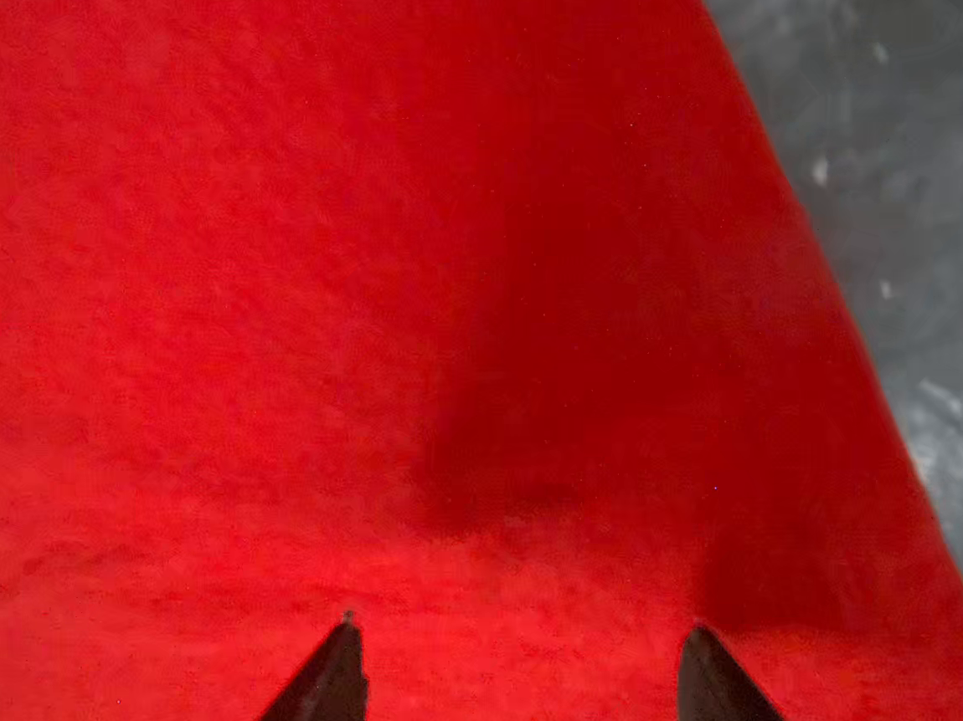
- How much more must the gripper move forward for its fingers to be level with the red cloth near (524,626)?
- 0.6 inches.
